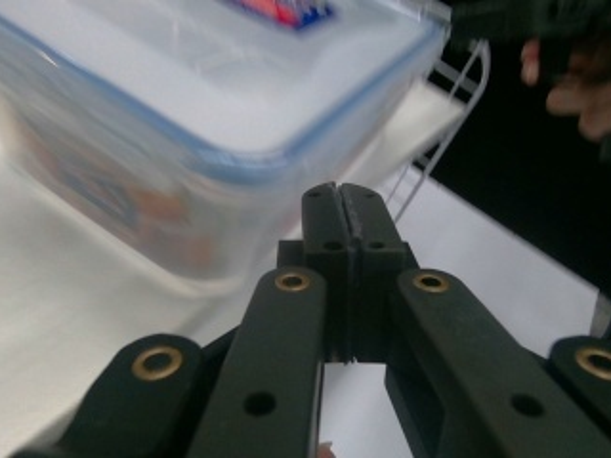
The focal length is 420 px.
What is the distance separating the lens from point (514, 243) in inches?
22.68

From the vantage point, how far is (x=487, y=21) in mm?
262

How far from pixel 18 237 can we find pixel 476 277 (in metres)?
0.48

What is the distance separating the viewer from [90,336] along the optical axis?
1.028 ft

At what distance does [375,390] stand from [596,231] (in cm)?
96.4

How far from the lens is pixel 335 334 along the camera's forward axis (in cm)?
8.6

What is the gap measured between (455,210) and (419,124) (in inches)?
13.14

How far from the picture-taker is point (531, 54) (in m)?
0.28

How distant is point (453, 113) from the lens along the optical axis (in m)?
0.32

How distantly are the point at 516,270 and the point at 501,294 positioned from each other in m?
0.06

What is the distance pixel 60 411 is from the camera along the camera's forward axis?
10.88 inches

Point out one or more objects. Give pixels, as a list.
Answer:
- box [191, 123]

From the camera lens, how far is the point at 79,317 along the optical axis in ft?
1.05

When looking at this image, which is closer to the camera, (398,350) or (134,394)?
(134,394)

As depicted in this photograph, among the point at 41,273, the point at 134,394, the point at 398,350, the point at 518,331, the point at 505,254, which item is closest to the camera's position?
the point at 134,394

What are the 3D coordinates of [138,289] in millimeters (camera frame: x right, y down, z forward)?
(-141, 51, 350)

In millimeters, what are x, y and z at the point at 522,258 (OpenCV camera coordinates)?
(294, 40, 558)

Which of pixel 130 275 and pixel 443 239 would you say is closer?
pixel 130 275
